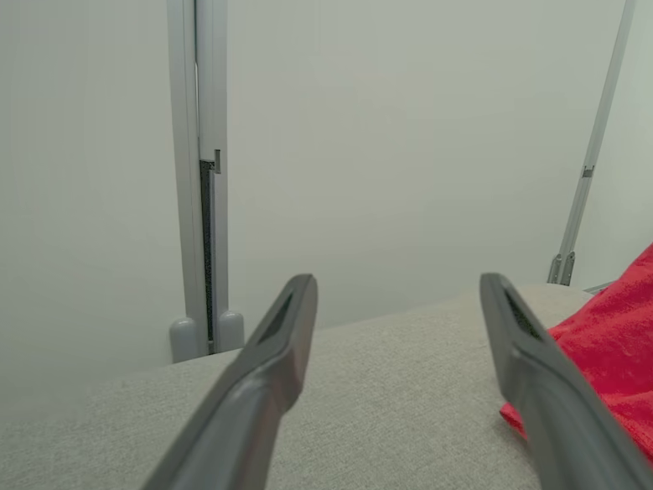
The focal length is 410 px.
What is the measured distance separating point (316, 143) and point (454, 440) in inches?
20.84

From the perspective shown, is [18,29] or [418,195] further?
[418,195]

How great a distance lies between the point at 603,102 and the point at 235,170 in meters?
0.97

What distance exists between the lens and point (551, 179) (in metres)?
0.99

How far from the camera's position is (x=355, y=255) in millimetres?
785

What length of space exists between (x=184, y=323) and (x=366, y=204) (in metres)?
0.36

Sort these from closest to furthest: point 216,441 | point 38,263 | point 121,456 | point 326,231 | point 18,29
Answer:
1. point 216,441
2. point 121,456
3. point 18,29
4. point 38,263
5. point 326,231

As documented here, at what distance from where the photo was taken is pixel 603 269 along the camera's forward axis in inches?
48.64

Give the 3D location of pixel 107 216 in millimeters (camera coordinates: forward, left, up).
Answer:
(595, 282, 37)

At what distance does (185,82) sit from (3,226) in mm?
277

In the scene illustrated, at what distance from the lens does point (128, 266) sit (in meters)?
0.62

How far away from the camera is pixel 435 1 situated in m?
0.70

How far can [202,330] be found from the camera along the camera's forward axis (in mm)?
699

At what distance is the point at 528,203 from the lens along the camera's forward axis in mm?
971

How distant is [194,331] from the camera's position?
68.1 centimetres

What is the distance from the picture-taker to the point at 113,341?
2.118 ft

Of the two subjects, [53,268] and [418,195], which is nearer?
[53,268]

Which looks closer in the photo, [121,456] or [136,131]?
[121,456]

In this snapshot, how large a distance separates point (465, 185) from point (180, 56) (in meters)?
0.57

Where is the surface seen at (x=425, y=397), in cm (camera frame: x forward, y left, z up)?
(30.8, -7.6, -11.9)

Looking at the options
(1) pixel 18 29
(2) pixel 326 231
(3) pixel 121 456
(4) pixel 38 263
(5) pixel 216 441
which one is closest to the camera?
(5) pixel 216 441

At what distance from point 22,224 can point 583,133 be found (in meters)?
1.17

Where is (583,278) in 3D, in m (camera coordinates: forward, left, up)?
(1.186, -0.822, -0.105)
